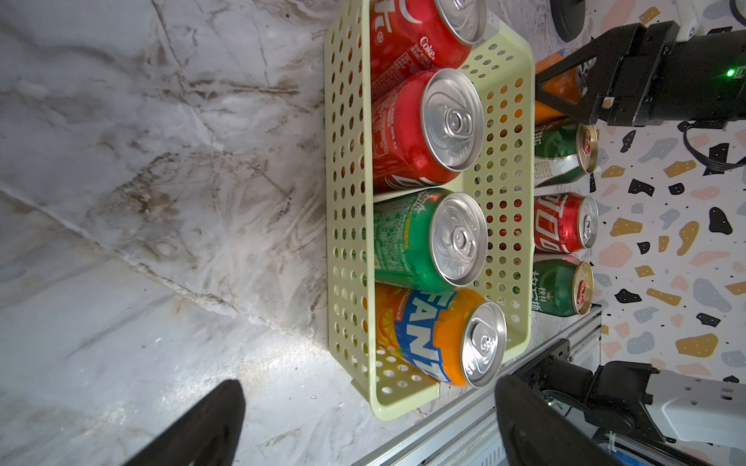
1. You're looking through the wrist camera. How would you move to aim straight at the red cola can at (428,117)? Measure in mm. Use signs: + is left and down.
(-34, -80)
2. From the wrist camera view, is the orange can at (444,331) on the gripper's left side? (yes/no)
no
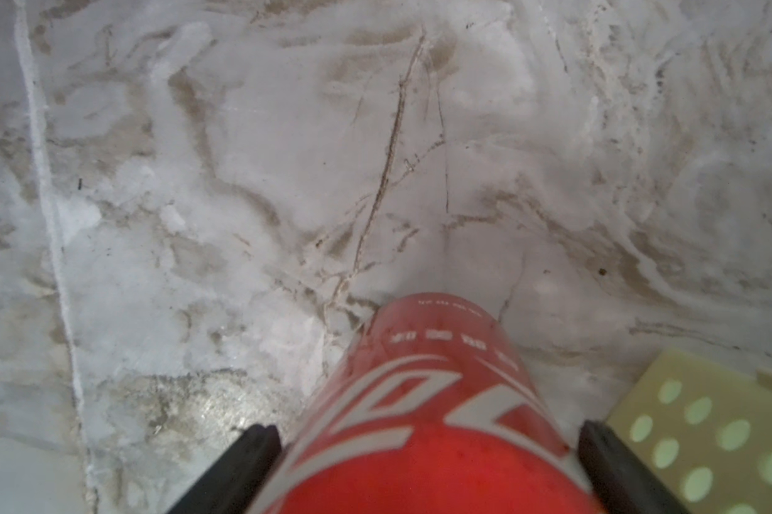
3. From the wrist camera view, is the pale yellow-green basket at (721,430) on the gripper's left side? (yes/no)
no
